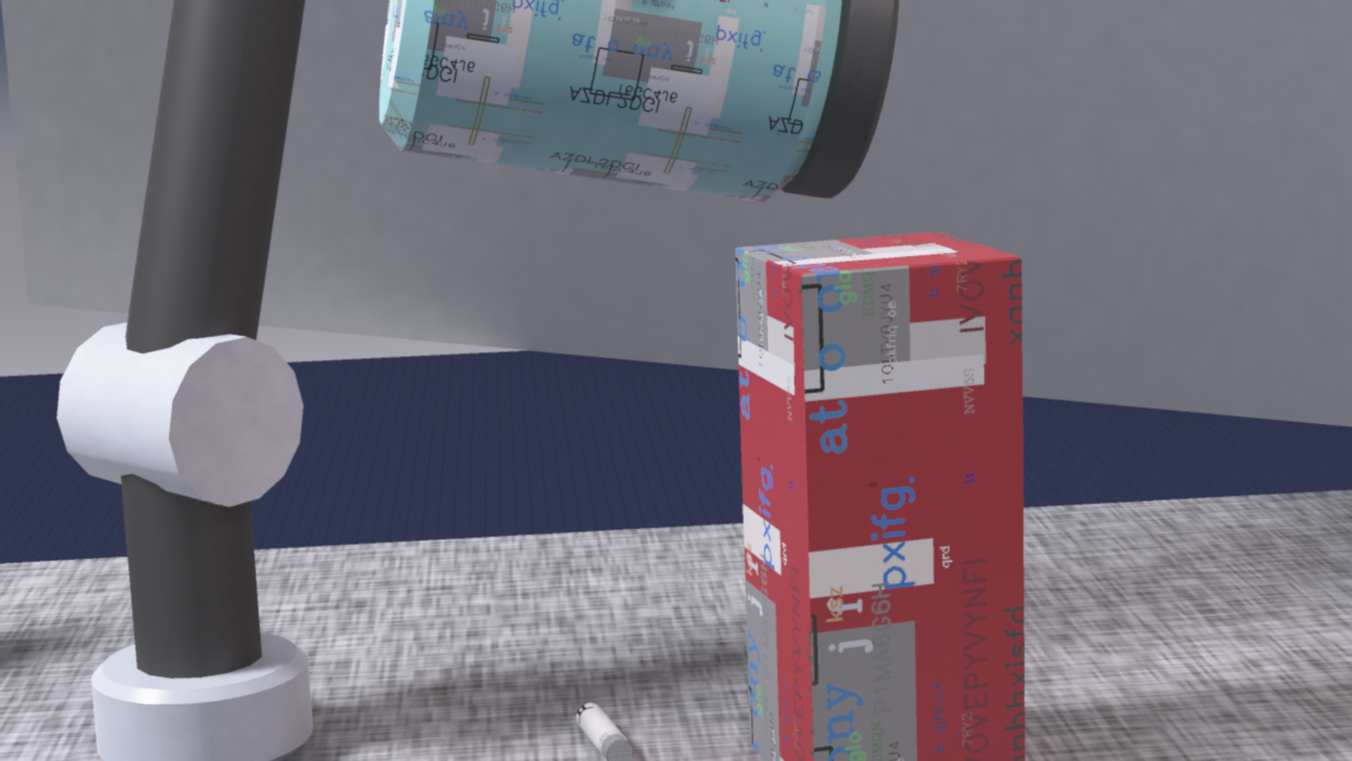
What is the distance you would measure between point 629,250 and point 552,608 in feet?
13.938

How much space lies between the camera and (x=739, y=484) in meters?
4.148

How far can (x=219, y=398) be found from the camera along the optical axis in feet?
2.747

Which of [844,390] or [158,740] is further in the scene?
[158,740]

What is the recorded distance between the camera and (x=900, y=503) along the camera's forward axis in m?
0.792

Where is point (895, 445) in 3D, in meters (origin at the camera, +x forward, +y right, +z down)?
(0.787, 0.074, 0.022)

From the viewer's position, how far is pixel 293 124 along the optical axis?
5783mm

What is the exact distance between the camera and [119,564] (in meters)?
1.152

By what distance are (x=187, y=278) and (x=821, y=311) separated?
9.23 inches

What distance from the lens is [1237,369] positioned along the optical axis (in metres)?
4.526

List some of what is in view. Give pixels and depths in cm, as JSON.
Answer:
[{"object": "battery", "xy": [604, 733], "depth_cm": 86.2}]

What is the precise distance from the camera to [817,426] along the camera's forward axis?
778 millimetres

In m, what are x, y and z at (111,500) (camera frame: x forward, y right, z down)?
(4.194, -1.006, 0.214)

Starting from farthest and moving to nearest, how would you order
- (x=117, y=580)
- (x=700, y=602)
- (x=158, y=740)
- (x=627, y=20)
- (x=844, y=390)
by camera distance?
1. (x=117, y=580)
2. (x=700, y=602)
3. (x=158, y=740)
4. (x=844, y=390)
5. (x=627, y=20)

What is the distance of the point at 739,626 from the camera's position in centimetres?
101.7

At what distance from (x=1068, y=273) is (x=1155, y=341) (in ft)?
0.729

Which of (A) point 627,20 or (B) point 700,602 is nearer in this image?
(A) point 627,20

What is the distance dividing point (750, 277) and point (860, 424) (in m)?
0.072
